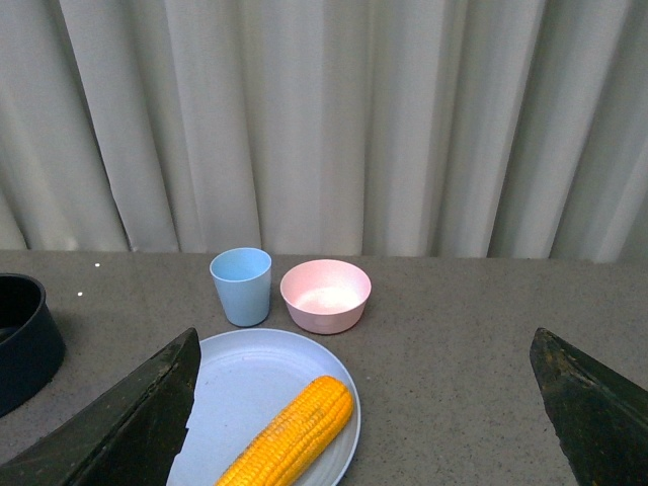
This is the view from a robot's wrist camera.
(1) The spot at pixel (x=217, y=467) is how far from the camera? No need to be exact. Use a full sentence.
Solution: The spot at pixel (x=217, y=467) sits 36 cm from the camera.
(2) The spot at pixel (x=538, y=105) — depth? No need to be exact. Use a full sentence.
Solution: The range from the camera to the spot at pixel (x=538, y=105) is 58 cm.
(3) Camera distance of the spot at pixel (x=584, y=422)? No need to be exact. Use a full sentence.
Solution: The z-distance from the camera to the spot at pixel (x=584, y=422) is 8 cm.
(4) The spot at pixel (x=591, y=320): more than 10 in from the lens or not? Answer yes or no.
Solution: yes
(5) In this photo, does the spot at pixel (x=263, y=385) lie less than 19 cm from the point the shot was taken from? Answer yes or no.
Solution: no
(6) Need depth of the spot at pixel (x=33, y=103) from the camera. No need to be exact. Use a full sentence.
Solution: The camera is separated from the spot at pixel (x=33, y=103) by 55 cm.
